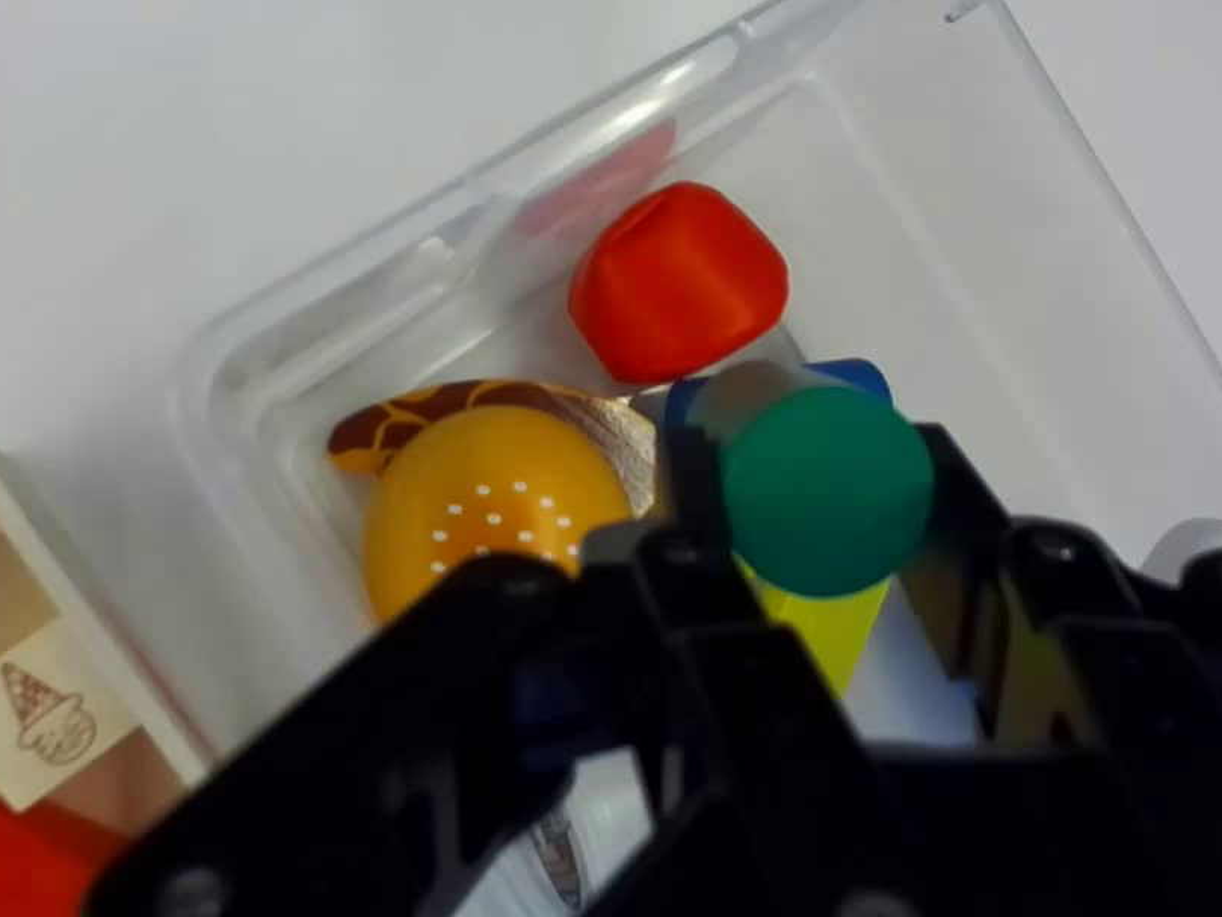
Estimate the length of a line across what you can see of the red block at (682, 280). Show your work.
True size ≈ 5.7 cm
Opposite edges: (586, 342), (762, 230)
Size in the image = √((762 - 586)² + (342 - 230)²) = 209 px
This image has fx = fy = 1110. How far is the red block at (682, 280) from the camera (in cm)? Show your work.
Depth = focal length × true size / size in the image = 1110 × 5.7 / 209 = 30.3 cm
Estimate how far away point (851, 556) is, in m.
0.157
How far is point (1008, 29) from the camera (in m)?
0.253
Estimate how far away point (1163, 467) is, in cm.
29.8
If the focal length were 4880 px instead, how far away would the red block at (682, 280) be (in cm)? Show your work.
Depth = focal length × true size / size in the image = 4880 × 5.7 / 209 = 133.1 cm
